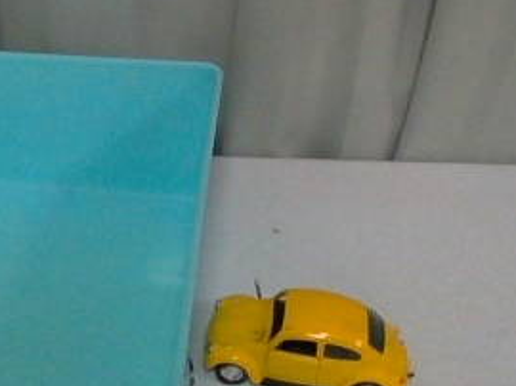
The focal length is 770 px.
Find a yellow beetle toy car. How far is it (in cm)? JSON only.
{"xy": [320, 341], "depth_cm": 37.6}
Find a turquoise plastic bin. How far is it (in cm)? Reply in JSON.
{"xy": [35, 176], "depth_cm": 53.5}
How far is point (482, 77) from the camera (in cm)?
52.0
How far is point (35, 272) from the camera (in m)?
0.465
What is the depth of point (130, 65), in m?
0.480
